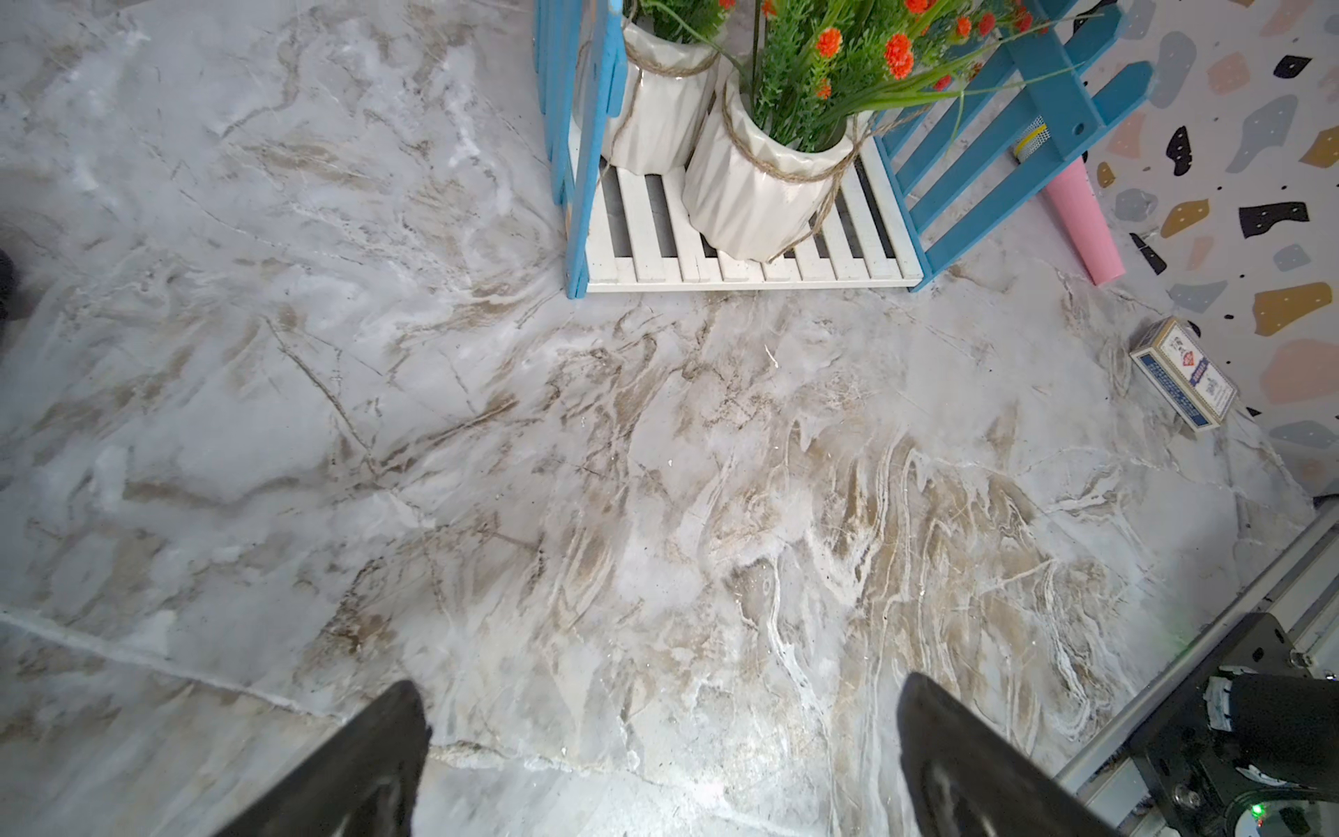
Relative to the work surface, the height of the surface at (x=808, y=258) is 18 millimetres.
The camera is 269 millimetres above the work surface.
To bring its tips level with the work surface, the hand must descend 166 millimetres.
